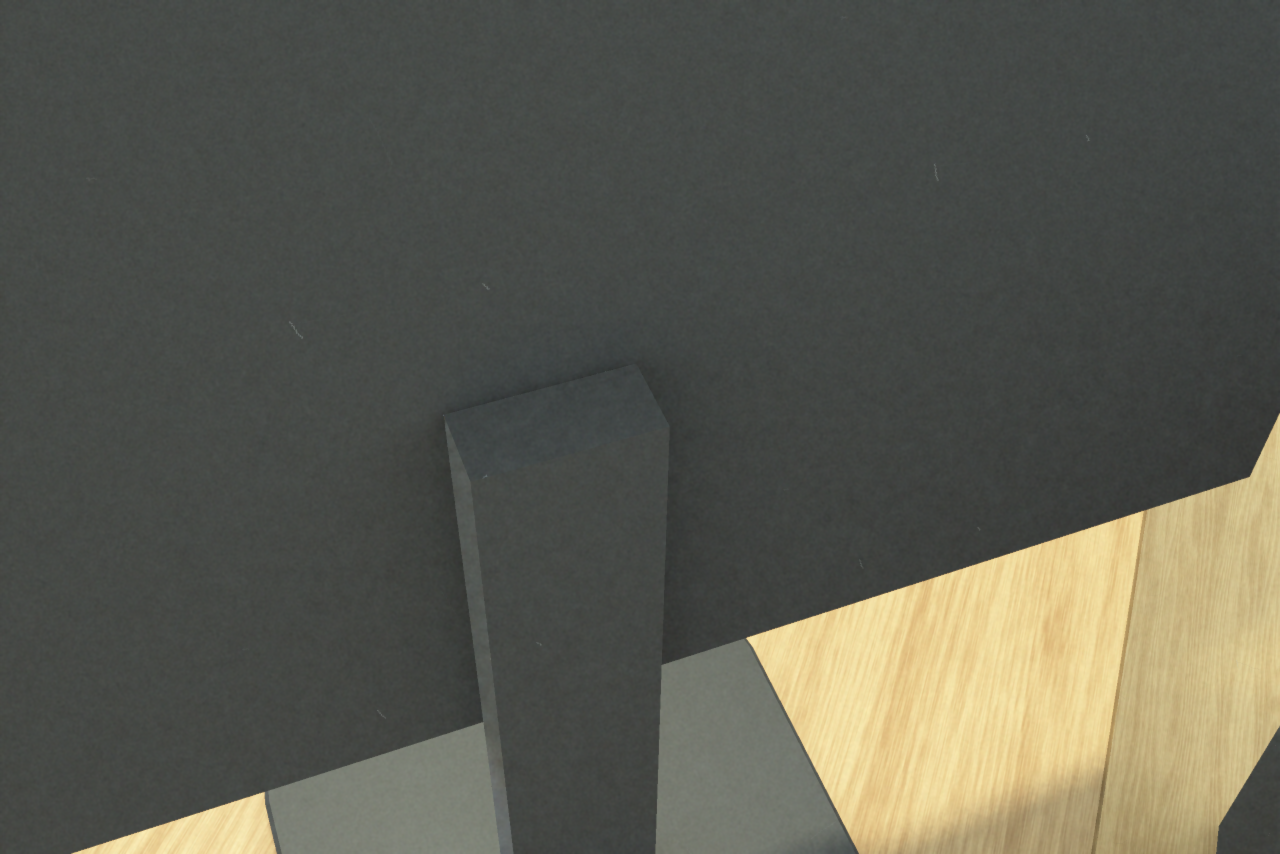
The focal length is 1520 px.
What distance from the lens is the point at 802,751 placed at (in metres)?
0.643

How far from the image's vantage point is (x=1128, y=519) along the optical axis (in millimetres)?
742

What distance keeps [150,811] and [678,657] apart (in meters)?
0.183

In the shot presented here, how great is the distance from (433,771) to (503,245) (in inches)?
12.91

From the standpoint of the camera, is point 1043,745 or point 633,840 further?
point 1043,745

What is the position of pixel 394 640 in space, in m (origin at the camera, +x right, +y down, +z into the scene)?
(-0.076, 0.066, 0.471)

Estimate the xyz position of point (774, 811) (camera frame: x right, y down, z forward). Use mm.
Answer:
(55, 158, 625)

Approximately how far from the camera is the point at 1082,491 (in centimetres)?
56.1

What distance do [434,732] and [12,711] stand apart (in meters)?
0.140

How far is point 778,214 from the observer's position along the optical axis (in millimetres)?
400

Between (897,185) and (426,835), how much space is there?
13.67 inches

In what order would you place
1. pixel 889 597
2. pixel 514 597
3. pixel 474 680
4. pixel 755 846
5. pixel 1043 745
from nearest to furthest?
pixel 514 597 → pixel 474 680 → pixel 755 846 → pixel 1043 745 → pixel 889 597

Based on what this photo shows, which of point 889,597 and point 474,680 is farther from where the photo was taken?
point 889,597

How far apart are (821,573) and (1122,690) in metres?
1.097

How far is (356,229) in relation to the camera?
0.353 metres

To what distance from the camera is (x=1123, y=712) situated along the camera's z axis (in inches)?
59.38

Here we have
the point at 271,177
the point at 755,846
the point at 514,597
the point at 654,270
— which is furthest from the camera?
the point at 755,846

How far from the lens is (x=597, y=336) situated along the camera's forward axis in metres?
0.408

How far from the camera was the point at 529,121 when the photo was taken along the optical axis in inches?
13.73

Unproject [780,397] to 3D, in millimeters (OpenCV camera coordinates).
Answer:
(42, -9, 455)

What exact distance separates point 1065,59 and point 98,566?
287 mm

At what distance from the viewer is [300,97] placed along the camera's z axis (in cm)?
32.2
